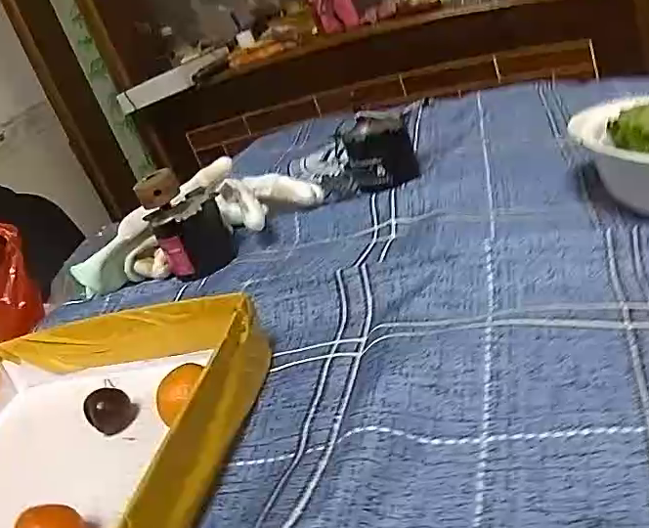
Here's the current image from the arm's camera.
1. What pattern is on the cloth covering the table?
White crossing lines and stripes
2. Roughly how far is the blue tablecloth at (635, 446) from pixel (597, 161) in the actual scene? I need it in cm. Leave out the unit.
21.4
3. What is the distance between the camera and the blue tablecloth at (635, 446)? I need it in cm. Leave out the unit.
19.6
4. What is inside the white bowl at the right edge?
Something green and leafy
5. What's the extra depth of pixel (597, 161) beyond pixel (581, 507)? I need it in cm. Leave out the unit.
17.2
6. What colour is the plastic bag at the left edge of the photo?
Red
